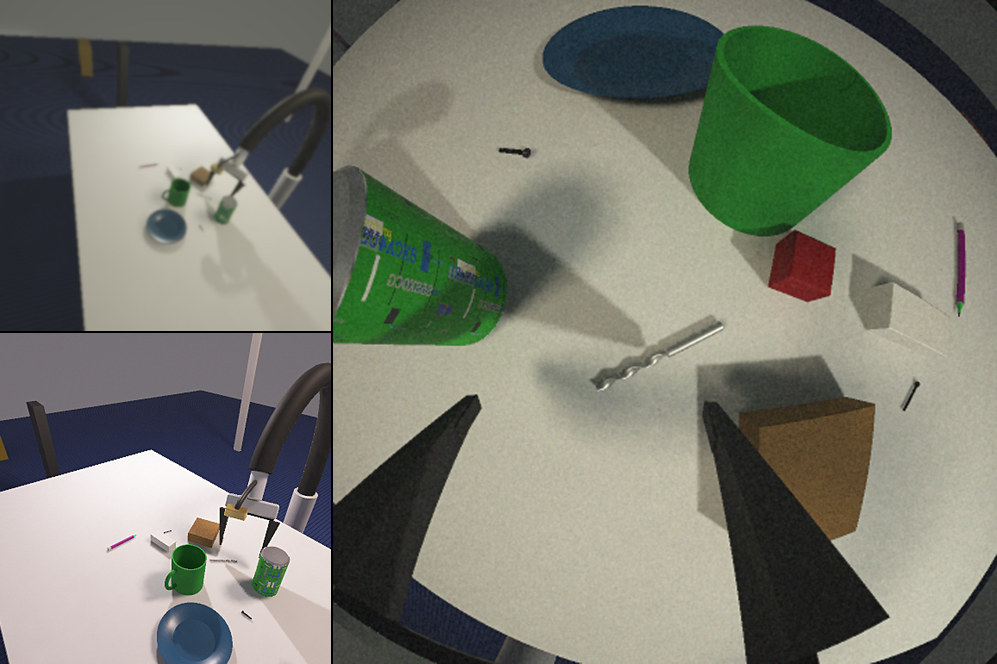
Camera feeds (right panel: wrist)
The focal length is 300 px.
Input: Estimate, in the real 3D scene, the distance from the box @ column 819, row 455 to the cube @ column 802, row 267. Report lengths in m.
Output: 0.104 meters
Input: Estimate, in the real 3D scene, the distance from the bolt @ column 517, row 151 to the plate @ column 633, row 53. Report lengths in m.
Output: 0.140 meters
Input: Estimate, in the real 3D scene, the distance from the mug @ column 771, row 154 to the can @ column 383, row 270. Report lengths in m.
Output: 0.148 meters
